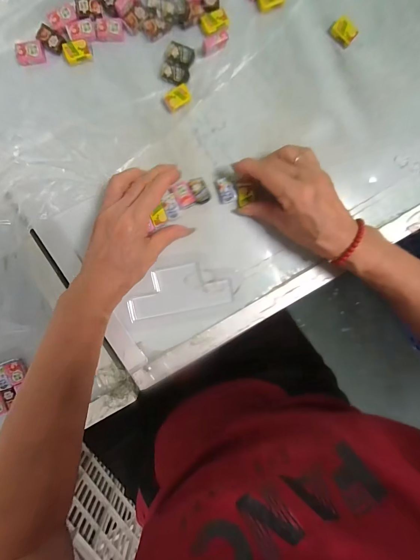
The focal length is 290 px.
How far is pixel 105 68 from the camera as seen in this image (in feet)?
0.977

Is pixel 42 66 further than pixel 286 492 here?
Yes

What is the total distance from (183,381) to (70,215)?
0.930 feet

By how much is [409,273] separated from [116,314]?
0.995ft

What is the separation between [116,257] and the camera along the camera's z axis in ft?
0.827

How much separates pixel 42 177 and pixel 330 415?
0.358 meters

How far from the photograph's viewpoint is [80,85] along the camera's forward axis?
0.298 meters

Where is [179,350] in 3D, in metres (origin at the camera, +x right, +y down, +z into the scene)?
(-0.035, 0.083, 0.335)

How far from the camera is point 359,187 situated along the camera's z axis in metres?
0.322

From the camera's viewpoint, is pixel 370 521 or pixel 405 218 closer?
pixel 370 521

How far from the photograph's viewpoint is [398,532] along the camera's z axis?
0.520ft

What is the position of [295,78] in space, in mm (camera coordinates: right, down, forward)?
(92, -217, 310)

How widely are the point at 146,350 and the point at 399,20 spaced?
0.456 meters

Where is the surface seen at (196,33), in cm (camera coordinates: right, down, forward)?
(-1.4, -25.6, 29.9)

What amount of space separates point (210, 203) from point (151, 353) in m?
0.184

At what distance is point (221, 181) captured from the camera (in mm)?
310

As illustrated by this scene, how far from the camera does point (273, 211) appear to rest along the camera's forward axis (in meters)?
0.293

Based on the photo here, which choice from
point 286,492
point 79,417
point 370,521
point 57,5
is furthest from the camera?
point 57,5

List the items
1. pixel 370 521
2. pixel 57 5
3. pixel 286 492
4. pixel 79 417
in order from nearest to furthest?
pixel 370 521 → pixel 286 492 → pixel 79 417 → pixel 57 5

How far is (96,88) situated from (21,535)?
0.395 metres

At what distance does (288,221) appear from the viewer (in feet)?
0.925

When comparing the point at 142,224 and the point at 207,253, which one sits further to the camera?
the point at 207,253

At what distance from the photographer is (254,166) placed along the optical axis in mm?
268
